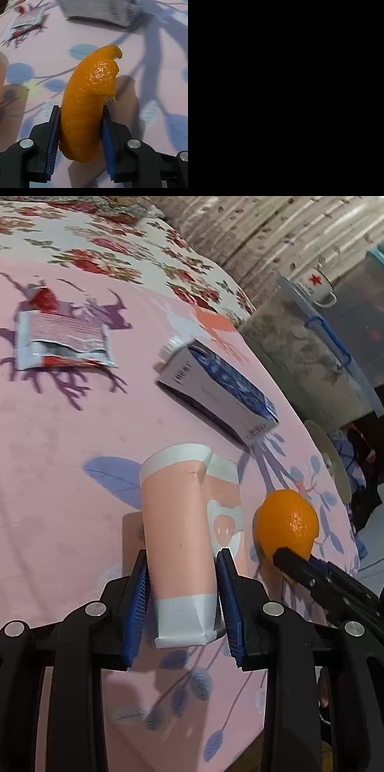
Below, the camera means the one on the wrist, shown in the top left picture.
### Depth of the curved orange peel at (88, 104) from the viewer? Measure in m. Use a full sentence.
Relative to the camera, the curved orange peel at (88, 104) sits at a depth of 0.100 m.

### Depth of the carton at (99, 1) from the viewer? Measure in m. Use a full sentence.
Relative to the camera, the carton at (99, 1) sits at a depth of 0.190 m.

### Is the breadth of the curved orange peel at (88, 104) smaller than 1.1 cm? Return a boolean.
false

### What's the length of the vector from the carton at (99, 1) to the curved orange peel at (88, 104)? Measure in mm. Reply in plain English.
Straight-line distance, the carton at (99, 1) to the curved orange peel at (88, 104): 136 mm.

